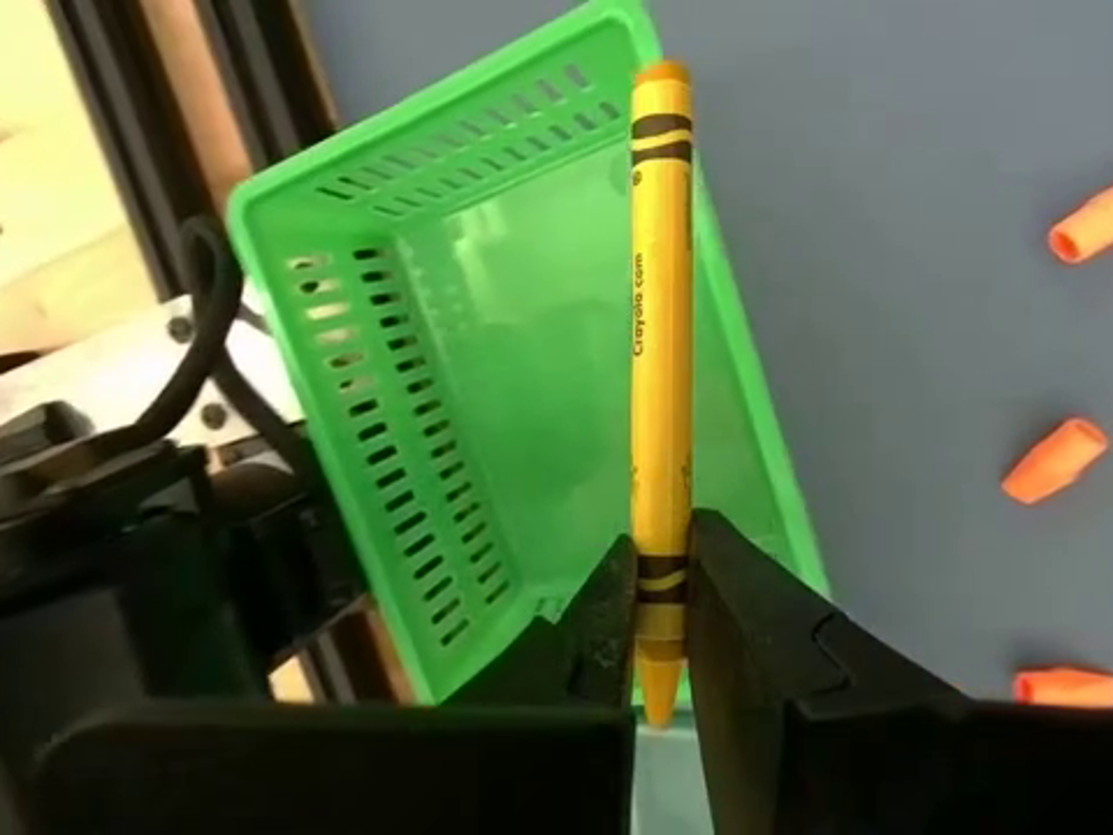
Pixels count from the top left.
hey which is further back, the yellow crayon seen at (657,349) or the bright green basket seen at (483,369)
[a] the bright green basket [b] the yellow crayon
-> [a]
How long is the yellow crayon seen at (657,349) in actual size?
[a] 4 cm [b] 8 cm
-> [b]
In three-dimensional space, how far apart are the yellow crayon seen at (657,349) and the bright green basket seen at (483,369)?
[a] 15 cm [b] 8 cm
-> [a]
